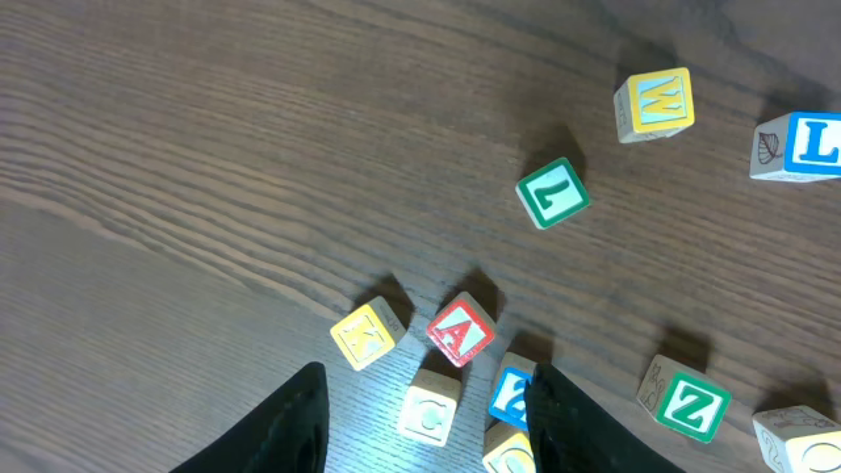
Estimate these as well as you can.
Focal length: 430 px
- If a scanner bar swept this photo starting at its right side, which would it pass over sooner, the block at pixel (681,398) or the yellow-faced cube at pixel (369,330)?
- The block.
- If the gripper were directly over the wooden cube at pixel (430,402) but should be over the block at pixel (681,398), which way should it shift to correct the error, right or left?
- Right.
